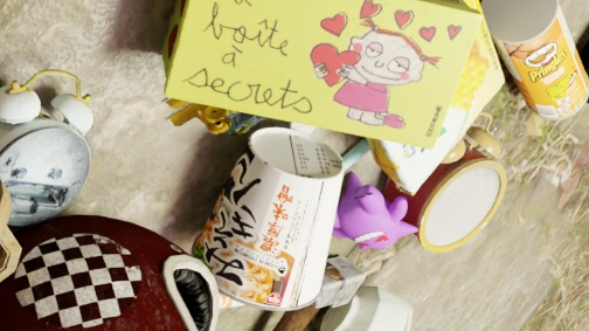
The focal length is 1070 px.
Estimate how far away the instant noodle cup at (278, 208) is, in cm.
93.8
